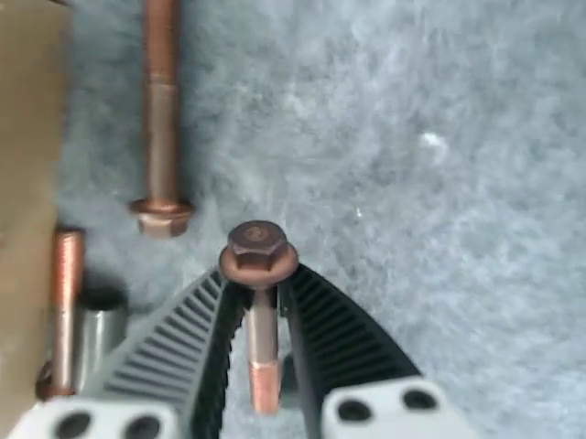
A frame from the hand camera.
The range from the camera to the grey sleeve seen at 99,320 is 5.6in.
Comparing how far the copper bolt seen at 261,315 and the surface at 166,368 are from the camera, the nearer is the surface at 166,368.
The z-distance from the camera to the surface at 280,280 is 4.3in.
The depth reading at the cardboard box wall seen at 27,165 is 4.8in.
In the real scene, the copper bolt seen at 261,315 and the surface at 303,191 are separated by 1.7in, point to point.
